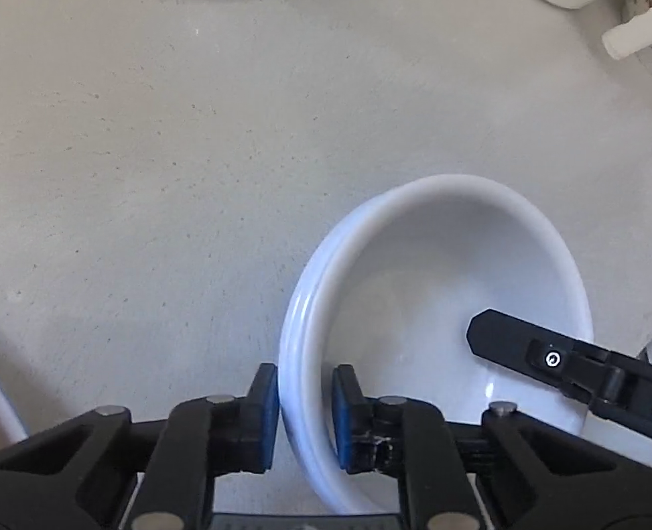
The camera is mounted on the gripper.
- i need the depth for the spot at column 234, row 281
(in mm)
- 199 mm
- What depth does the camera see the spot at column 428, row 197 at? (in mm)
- 147 mm
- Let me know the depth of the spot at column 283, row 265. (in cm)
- 20.8 cm
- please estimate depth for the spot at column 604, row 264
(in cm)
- 30.2 cm
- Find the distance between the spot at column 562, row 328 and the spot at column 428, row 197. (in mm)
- 78 mm
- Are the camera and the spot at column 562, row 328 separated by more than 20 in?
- No
